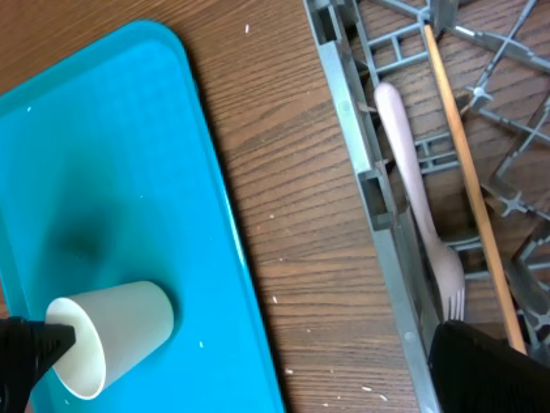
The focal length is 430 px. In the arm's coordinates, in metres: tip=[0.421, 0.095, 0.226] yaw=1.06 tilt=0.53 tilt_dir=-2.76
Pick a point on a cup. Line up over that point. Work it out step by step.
Cup: pixel (119, 316)
Going straight down, the gripper lands at: (367, 204)
Offset right in the image ~ -0.170 m
Offset up in the image ~ -0.090 m
Image right, in the arm's axes = (cos(yaw), sin(yaw)) = (cos(1.06), sin(1.06)) = (0.489, 0.872)
Image up, in the arm's axes = (-sin(yaw), cos(yaw)) = (-0.872, 0.489)
Move = offset right * image right + offset up * image up = -0.170 * (0.489, 0.872) + (-0.090) * (-0.872, 0.489) = (-0.005, -0.192) m
Target = tip + move = (0.421, 0.095) + (-0.005, -0.192) = (0.416, -0.097) m
Distance to move = sqrt((-0.005)**2 + (-0.192)**2) = 0.192 m
Lined up before moving (within 0.02 m)? 0.192 >= 0.02, so no
